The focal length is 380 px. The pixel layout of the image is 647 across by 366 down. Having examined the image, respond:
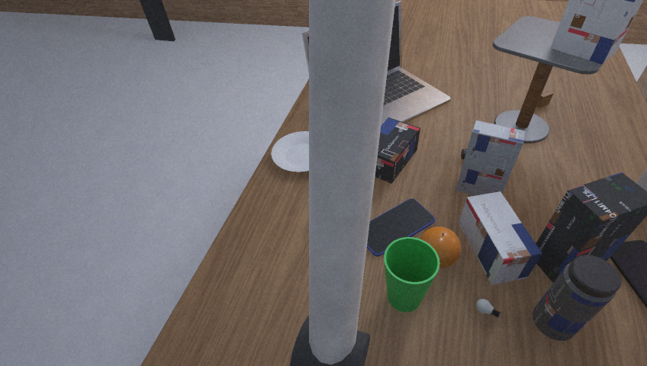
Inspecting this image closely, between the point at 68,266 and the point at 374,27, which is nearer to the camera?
the point at 374,27

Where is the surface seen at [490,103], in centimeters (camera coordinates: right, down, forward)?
(43.8, -20.9, 99.0)

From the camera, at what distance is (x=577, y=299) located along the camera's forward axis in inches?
19.16

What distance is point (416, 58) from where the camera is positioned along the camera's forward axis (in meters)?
1.174

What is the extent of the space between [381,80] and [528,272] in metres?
0.551

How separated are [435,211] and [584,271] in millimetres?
297

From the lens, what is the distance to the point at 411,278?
63.5 cm

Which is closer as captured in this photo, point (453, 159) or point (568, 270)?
point (568, 270)

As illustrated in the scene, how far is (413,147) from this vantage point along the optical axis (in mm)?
845

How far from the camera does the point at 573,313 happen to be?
507 millimetres

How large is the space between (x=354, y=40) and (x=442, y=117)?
0.822 metres

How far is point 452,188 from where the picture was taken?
0.792 meters

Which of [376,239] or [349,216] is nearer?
[349,216]

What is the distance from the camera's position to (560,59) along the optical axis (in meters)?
0.708

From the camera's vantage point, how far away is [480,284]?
25.16 inches

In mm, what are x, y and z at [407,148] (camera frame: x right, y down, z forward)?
(178, -74, 807)

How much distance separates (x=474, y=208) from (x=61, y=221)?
1.950m
